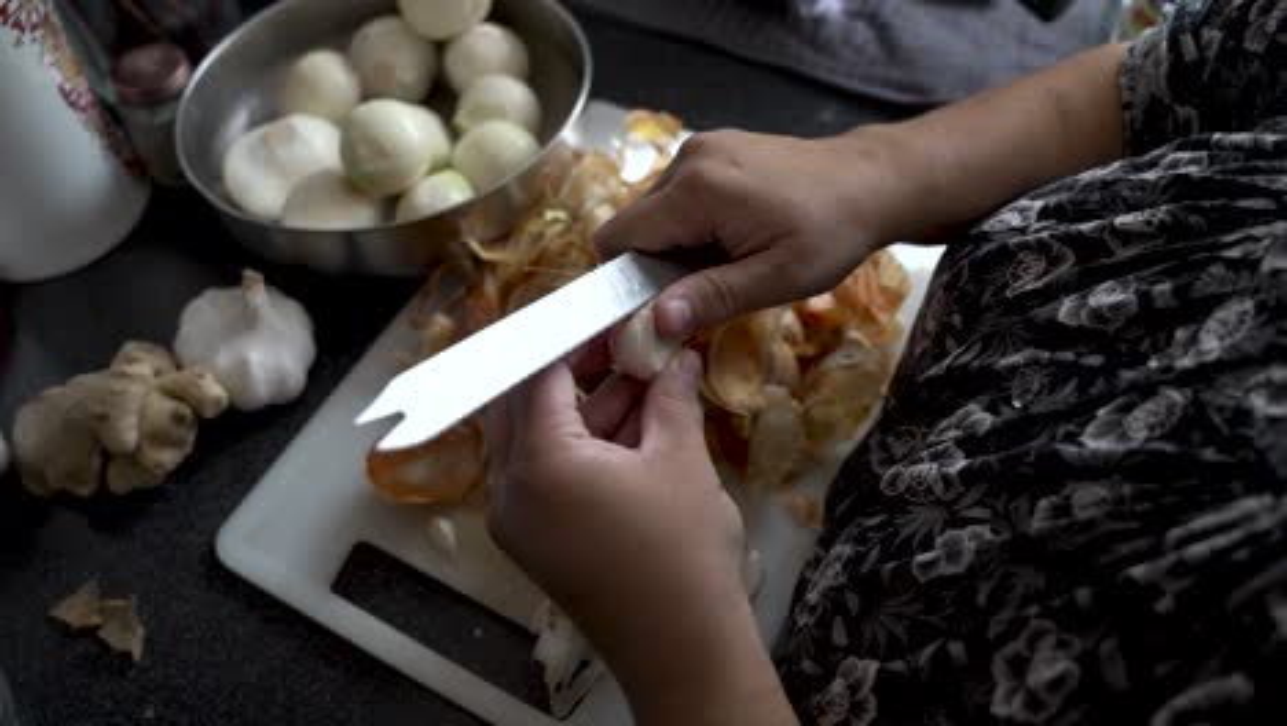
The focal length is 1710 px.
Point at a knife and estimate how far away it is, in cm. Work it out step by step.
Pixel: (515, 347)
Endpoints: (358, 424), (672, 259)
Span in the image = sqrt((672 - 358)^2 + (424 - 259)^2) = 355 px
Real span ≈ 12.6 cm
Depth = focal length * real span / span in the image = 1710 * 12.6 / 355 = 60.7 cm
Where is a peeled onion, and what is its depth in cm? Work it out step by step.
Pixel: (279, 160)
Endpoints: (229, 193), (334, 125)
Span in the image = sqrt((334 - 229)^2 + (193 - 125)^2) = 125 px
Real span ≈ 6.1 cm
Depth = focal length * real span / span in the image = 1710 * 6.1 / 125 = 83.4 cm
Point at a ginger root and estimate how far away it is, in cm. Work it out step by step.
Pixel: (114, 424)
Endpoints: (17, 463), (218, 383)
Span in the image = sqrt((218 - 17)^2 + (463 - 383)^2) = 216 px
Real span ≈ 9.5 cm
Depth = focal length * real span / span in the image = 1710 * 9.5 / 216 = 75.2 cm
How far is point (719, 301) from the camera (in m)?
0.661
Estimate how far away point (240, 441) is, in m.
0.786
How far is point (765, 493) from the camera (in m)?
0.758
